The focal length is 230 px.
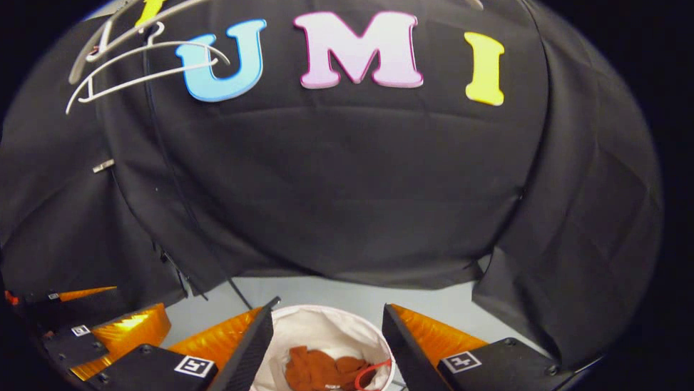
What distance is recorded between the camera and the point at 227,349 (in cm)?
7.7

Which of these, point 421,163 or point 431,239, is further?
point 431,239

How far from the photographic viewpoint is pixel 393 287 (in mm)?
1190

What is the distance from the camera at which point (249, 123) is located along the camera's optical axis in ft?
2.102

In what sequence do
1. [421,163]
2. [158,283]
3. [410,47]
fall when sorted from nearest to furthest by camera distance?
[410,47] < [421,163] < [158,283]

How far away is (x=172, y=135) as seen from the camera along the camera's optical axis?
616 mm

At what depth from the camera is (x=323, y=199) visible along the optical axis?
2.711 feet

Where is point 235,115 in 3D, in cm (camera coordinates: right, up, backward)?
(-34.4, 29.2, -62.0)

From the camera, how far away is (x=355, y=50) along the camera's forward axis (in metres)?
0.515

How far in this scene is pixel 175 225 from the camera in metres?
0.801

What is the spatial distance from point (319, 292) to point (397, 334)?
117.0 cm

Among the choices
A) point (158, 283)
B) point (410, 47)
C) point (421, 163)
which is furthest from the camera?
point (158, 283)

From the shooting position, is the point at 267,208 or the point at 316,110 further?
the point at 267,208

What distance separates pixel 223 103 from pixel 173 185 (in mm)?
435

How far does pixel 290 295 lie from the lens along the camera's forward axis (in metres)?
1.112

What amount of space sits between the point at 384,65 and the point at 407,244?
32.14 inches

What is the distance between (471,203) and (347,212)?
1.691 ft

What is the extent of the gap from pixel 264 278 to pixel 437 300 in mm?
1023

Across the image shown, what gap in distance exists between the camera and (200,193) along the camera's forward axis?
30.54 inches

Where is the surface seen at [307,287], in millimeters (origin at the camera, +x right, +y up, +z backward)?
(-211, -581, -1162)

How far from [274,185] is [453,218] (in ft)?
2.428

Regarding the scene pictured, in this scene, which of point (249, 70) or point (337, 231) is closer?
point (249, 70)

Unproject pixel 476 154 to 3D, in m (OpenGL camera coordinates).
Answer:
(0.460, 0.171, -0.711)
